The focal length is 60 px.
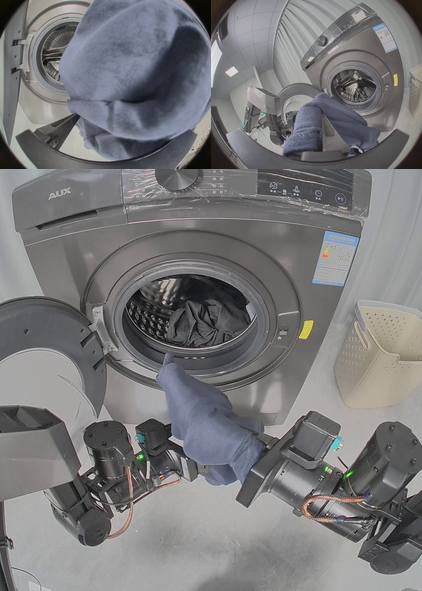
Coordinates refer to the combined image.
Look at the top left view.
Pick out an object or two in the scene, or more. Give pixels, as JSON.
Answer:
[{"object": "cloth", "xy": [136, 66]}]

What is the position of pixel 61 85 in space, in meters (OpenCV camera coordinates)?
(-0.225, 0.008, 0.245)

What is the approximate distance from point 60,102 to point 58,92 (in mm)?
62

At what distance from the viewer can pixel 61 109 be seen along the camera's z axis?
0.834 ft

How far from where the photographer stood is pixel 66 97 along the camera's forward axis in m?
0.240

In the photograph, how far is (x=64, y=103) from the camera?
0.250 meters

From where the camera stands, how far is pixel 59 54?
32.3cm

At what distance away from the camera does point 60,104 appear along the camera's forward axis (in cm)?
23.6

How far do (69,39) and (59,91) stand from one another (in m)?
0.384

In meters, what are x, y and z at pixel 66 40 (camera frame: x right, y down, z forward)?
(-0.288, -0.319, 0.300)

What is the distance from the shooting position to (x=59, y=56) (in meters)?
0.337

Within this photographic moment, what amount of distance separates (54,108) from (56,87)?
0.418ft

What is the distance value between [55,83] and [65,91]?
74mm

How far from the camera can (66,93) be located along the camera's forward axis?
23.4cm

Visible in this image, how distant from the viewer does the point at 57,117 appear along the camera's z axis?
26.1 centimetres
